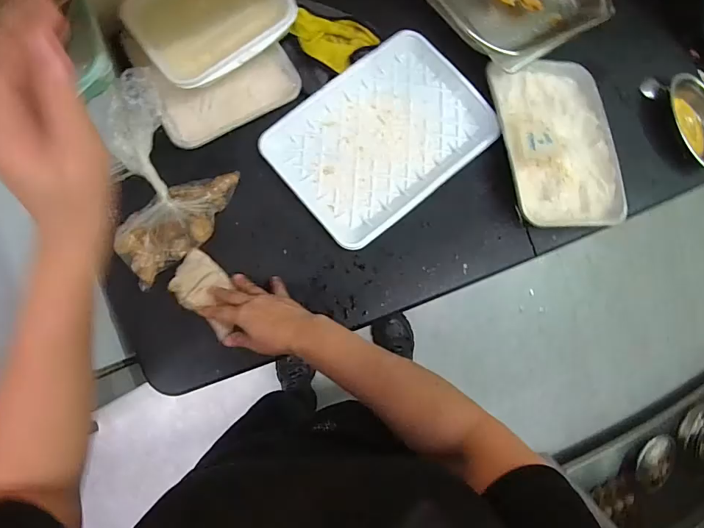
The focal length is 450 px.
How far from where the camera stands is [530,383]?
1394 millimetres

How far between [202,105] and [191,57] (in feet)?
0.247

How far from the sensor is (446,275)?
2.044 feet

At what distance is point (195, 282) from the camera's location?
58.0 centimetres

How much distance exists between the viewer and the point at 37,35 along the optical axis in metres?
0.159

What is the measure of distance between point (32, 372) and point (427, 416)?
31.0 cm

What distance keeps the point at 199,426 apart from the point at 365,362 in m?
1.115

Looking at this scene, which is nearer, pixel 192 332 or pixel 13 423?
pixel 13 423

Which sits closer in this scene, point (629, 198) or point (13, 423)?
point (13, 423)

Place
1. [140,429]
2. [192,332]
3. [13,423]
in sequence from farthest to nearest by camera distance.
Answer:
[140,429] → [192,332] → [13,423]

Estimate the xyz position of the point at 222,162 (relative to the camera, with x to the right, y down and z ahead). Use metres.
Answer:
(-0.173, -0.145, 0.603)

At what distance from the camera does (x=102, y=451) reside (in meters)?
1.262

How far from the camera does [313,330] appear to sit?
46.5cm

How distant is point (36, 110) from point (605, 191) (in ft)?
2.354

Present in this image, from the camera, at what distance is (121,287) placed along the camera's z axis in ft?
1.949

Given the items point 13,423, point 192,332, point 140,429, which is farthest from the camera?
point 140,429

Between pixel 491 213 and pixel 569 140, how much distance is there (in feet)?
0.605

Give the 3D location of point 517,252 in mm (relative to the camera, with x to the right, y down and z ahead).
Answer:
(248, -24, 644)

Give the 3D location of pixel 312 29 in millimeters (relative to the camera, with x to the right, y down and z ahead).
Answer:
(-37, -350, 611)

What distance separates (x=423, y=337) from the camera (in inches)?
55.66

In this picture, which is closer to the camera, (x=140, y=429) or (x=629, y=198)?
(x=629, y=198)

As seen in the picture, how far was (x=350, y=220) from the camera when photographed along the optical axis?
622 mm

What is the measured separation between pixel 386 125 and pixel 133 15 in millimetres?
390
